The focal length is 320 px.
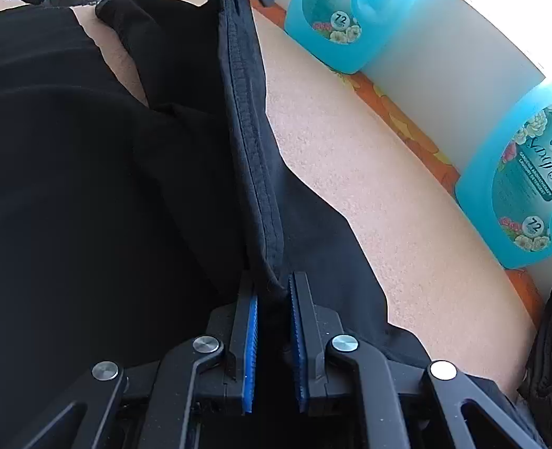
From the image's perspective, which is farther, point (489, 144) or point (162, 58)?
point (489, 144)

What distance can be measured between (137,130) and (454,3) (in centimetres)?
38.4

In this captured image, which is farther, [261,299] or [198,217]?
[198,217]

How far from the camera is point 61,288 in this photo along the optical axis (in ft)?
0.423

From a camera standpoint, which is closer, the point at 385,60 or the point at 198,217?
the point at 198,217

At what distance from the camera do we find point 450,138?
0.374m

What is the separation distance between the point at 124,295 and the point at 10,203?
0.276ft

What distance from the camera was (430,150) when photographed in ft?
1.230

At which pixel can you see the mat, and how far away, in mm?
(345, 119), 316 mm

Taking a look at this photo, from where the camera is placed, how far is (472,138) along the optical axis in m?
0.355

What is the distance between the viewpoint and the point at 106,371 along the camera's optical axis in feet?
0.208

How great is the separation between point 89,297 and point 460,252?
310mm

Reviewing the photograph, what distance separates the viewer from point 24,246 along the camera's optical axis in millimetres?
128

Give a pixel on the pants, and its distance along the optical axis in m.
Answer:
[30, 209], 0.138 m

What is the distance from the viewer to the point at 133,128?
180mm

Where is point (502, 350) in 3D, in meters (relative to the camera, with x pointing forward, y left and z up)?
(0.239, -0.218, -0.127)

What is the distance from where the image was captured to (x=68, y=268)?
136 mm

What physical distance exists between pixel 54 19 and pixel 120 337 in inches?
11.47

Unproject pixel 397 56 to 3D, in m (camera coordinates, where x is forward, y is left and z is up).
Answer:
(0.373, -0.166, 0.223)
